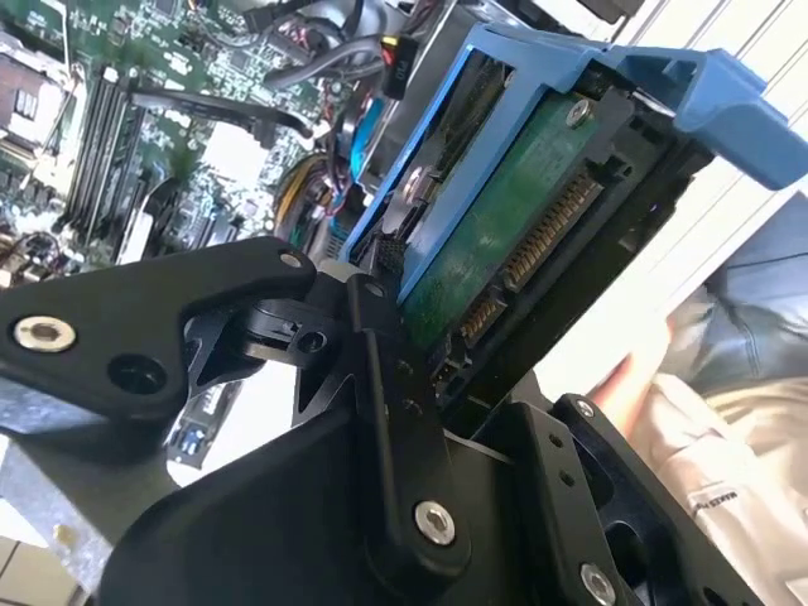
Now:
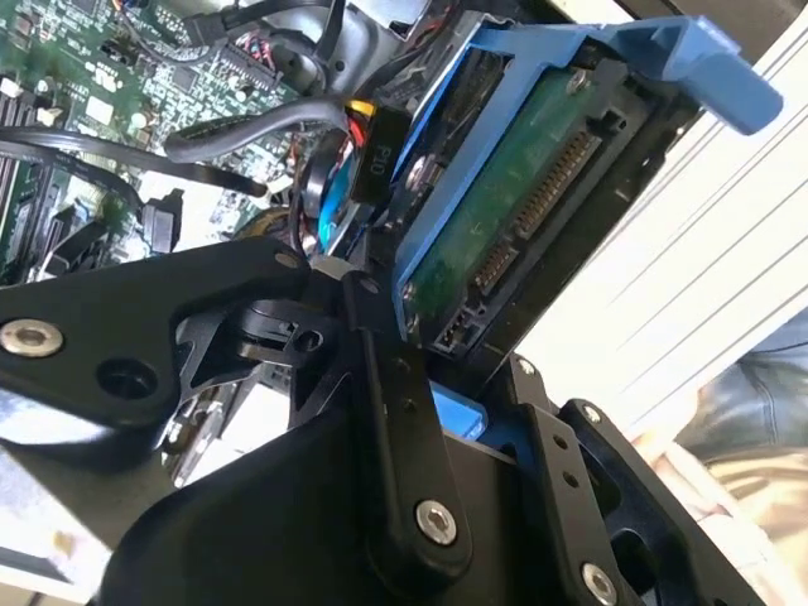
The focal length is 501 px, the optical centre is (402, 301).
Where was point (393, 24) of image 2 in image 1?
[400, 4]
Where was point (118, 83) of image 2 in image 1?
[188, 68]
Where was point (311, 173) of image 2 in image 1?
[345, 117]
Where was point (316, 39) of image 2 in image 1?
[341, 24]
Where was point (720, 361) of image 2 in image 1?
[688, 284]
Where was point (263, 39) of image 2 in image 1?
[300, 26]
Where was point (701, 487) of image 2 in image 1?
[694, 416]
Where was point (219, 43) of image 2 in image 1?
[266, 31]
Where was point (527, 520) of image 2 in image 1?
on the gripper
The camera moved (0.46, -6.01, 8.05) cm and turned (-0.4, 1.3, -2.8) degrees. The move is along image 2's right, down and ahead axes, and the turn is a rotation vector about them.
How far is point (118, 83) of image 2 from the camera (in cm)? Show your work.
Same point in image 1: (188, 68)
Lens distortion: small
Without the rotation = (188, 68) rotated by (0.4, -1.3, 2.8) degrees = (186, 51)
Shift in x = 186 − 118 = 68 px
Pixels from centre = 186 − 402 = -216 px
Depth = (focal length × move right − pixels from centre × move ahead) ÷ shift = (501 × 0.46 − (-216) × 8.05) ÷ 68 = (230.46 − (-1738.8)) ÷ 68 = 1969.26 ÷ 68 = 29.0 cm
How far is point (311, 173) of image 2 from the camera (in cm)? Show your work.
Same point in image 1: (345, 117)
Lens distortion: small
Without the rotation = (345, 117) rotated by (0.4, -1.3, 2.8) degrees = (342, 110)
Shift in y = 110 − 173 = -63 px
Pixels from centre = 110 − 301 = -191 px
Depth = (focal length × move down − pixels from centre × move ahead) ÷ shift = (501 × (-6.01) − (-191) × 8.05) ÷ (-63) = (-3011.01 − (-1537.55)) ÷ (-63) = -1473.46 ÷ (-63) = 23.4 cm
